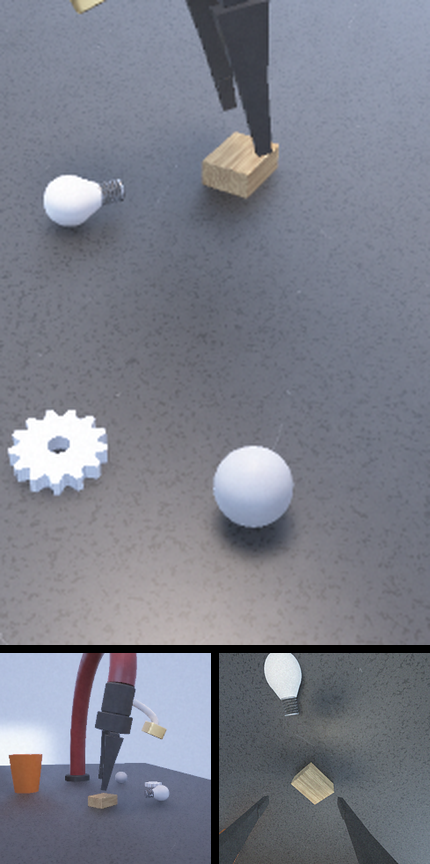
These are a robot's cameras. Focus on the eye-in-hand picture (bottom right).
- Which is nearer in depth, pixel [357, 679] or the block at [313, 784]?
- pixel [357, 679]
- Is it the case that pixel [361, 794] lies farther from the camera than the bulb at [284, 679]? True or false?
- true
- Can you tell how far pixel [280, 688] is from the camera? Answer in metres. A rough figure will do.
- 0.10 m
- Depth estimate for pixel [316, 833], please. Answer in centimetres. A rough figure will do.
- 22 cm
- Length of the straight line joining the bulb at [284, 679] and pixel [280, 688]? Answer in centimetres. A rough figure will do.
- 1 cm
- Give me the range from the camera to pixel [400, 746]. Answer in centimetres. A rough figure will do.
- 15 cm
